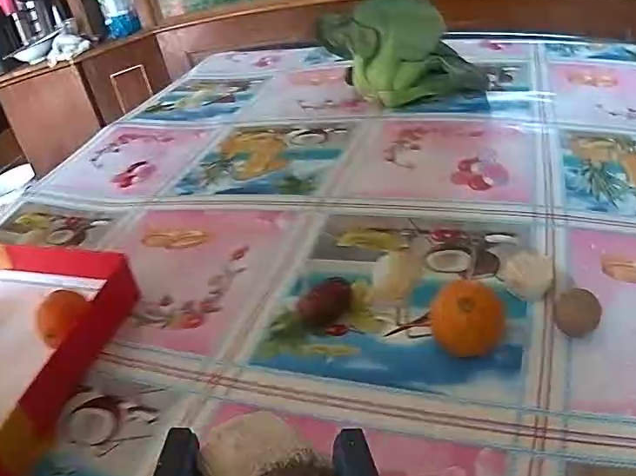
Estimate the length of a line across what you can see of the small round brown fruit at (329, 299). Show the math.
Actual size ≈ 3.0 cm
Edges: (302, 320), (351, 284)
Size in pixels = √((351 - 302)² + (320 - 284)²) = 61 px
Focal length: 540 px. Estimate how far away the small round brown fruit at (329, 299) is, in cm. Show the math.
Distance = focal length · actual size / size in pixels = 540 · 3.0 / 61 = 26.6 cm
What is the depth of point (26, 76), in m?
1.452
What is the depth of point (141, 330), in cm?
29.2
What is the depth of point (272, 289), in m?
0.292
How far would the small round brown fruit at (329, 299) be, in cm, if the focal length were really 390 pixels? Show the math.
Distance = focal length · actual size / size in pixels = 390 · 3.0 / 61 = 19.2 cm
